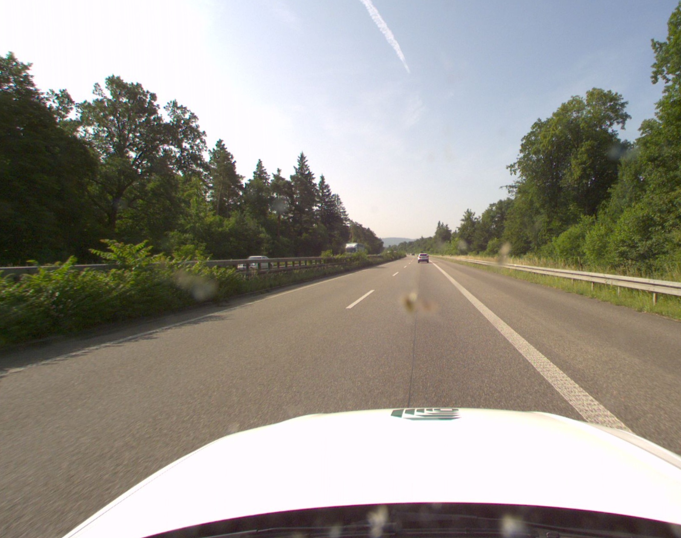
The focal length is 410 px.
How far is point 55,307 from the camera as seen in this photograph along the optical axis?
8975mm

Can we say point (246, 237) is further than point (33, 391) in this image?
Yes

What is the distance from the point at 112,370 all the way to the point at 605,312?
32.0 ft

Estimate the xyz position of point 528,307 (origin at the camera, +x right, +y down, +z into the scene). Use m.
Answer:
(5.14, 1.04, 10.52)

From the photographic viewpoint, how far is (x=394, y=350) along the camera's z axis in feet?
21.2

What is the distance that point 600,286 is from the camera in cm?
1326

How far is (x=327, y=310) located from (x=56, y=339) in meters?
5.42

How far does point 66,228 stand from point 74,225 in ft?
2.82

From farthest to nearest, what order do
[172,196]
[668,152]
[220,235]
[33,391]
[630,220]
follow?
[220,235]
[172,196]
[630,220]
[668,152]
[33,391]

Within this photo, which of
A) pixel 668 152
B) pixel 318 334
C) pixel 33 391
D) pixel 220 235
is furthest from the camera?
pixel 220 235

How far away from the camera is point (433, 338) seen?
283 inches

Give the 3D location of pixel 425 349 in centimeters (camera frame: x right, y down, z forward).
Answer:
(136, 123, 634)

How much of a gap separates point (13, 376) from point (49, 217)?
37604mm

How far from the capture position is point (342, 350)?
6.66 meters

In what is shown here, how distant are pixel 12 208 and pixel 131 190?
1078 centimetres

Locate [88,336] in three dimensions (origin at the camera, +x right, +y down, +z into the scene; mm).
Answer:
(-4789, 1277, 9326)

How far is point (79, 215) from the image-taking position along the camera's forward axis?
42783 millimetres

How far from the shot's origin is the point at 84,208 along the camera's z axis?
4303cm

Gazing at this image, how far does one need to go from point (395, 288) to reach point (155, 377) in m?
13.0

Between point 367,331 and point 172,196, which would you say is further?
point 172,196

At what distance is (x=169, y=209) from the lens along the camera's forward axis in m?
53.3

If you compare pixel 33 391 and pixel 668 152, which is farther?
pixel 668 152

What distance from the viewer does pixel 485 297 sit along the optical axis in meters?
13.1
